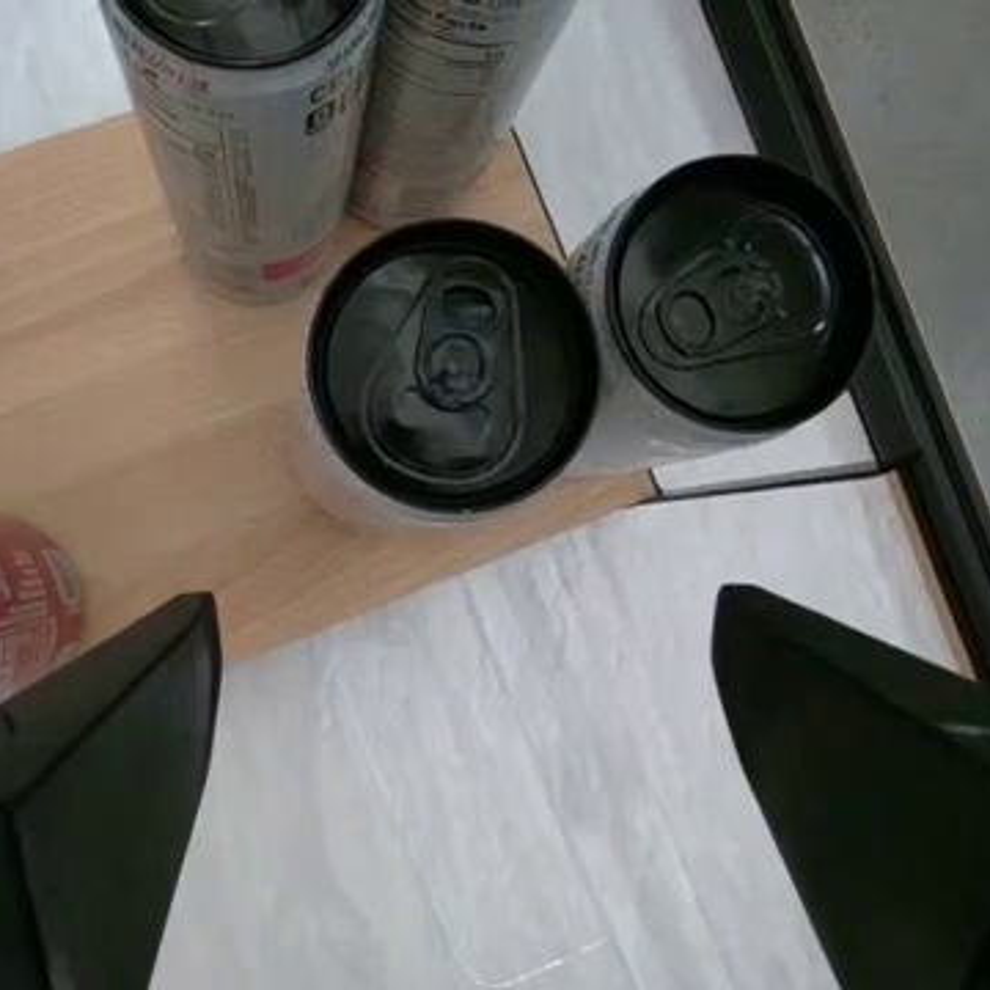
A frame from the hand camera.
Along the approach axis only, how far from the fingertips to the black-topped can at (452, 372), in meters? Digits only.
0.061
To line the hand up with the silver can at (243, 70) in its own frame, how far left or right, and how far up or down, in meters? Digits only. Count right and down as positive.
[-0.037, -0.072]
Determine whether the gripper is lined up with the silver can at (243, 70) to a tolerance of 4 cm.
No.
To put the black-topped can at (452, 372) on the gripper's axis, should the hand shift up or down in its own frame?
up
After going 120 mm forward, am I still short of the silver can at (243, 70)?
No.
